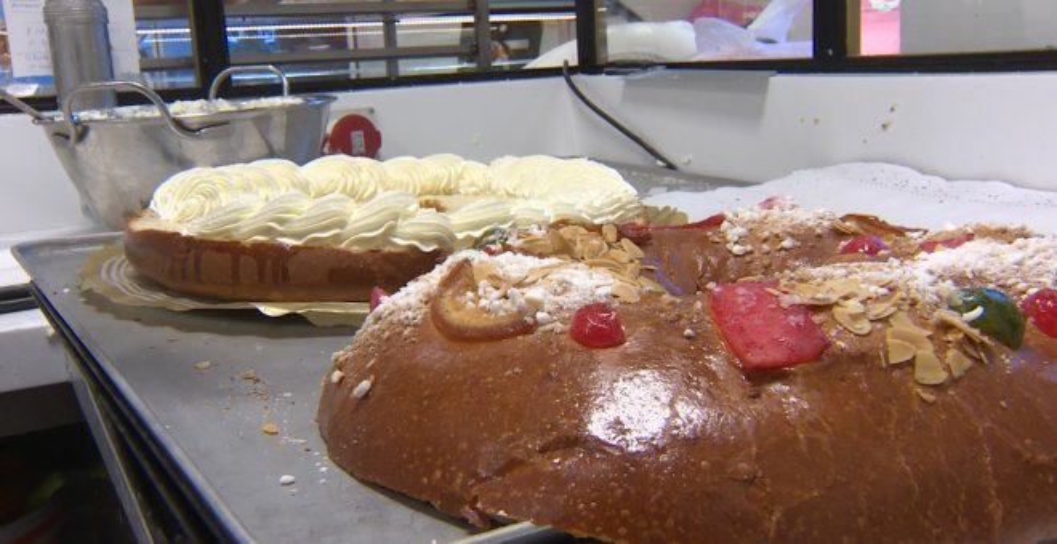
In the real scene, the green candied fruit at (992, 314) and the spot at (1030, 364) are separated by 1in, point to point.
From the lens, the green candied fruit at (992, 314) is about 23in away.
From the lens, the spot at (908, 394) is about 22in away.
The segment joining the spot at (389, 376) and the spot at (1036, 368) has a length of 9in.
